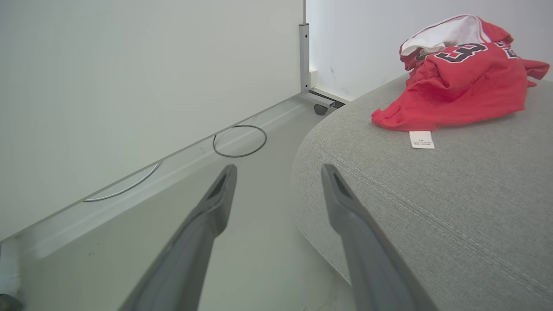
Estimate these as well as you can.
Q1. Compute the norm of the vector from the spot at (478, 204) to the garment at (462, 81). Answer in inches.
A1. 6.5 inches

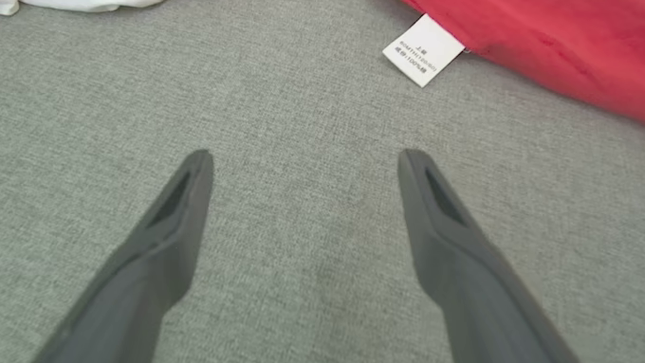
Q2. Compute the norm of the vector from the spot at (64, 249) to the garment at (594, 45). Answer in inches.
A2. 9.6 inches

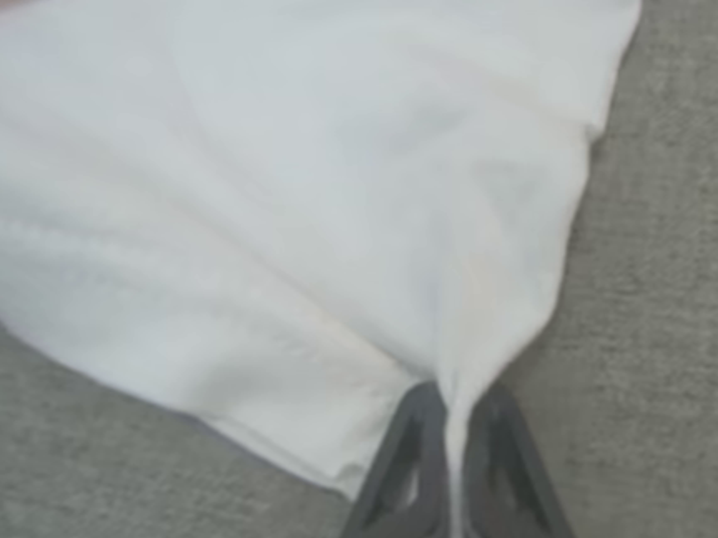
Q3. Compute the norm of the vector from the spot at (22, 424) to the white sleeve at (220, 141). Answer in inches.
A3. 2.0 inches

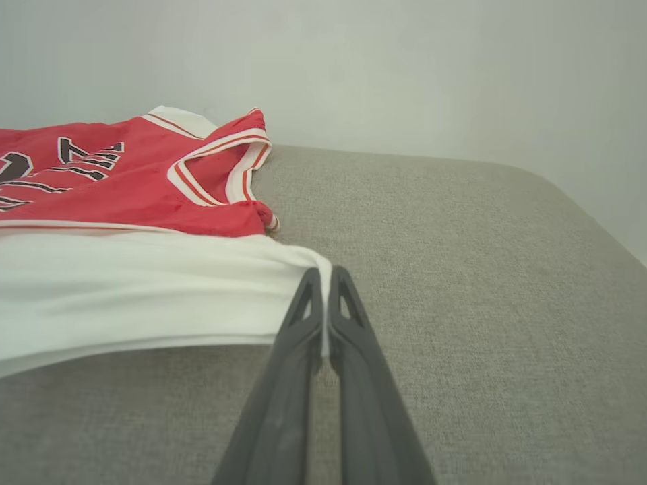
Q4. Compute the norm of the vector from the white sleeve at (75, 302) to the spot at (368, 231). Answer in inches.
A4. 7.4 inches

